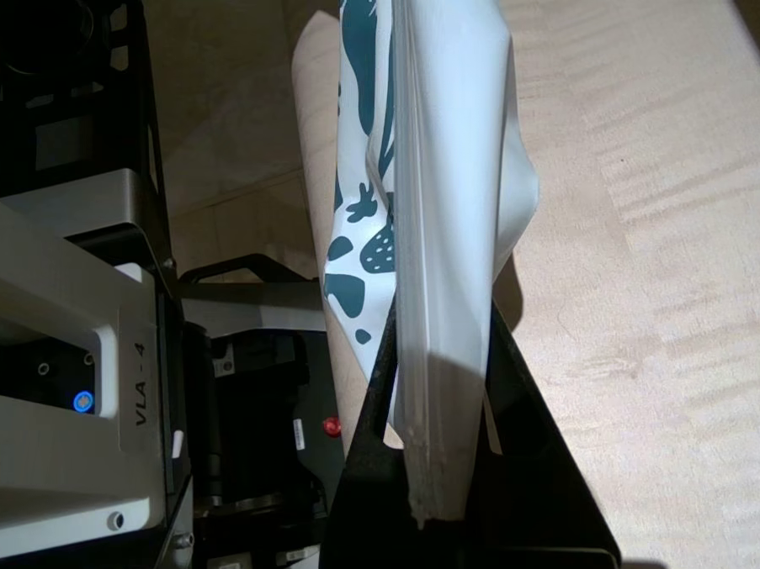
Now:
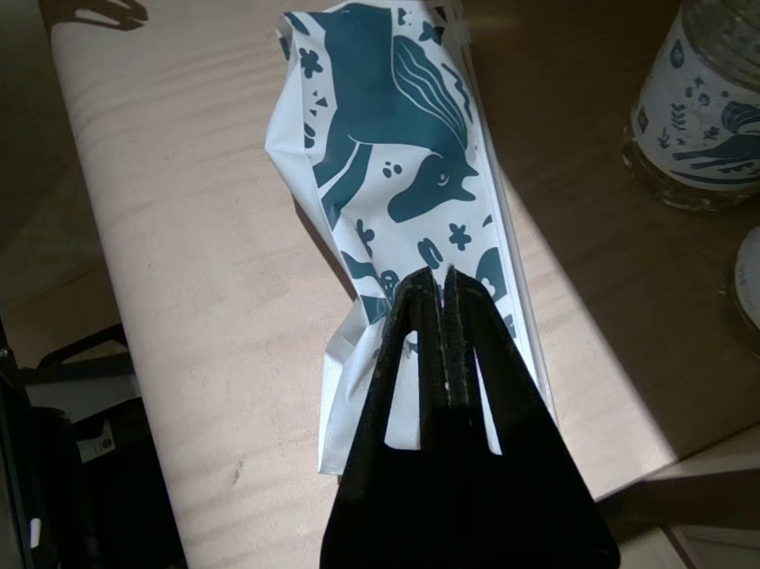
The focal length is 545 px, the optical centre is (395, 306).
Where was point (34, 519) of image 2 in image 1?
[178, 431]
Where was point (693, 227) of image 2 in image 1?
out of view
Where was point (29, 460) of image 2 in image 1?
[177, 372]
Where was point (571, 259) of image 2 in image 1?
out of view
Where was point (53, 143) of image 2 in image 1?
[216, 69]
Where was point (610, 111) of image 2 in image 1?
out of view
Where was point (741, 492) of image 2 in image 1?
out of view
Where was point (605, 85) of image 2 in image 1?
out of view
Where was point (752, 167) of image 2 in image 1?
out of view
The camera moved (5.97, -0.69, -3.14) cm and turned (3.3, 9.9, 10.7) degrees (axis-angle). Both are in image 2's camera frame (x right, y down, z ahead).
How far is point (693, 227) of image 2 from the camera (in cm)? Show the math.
In image 1: out of view, so can't triangulate
Estimated depth ≈ 25.8 cm
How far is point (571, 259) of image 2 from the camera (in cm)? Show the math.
In image 1: out of view, so can't triangulate
Estimated depth ≈ 25.8 cm
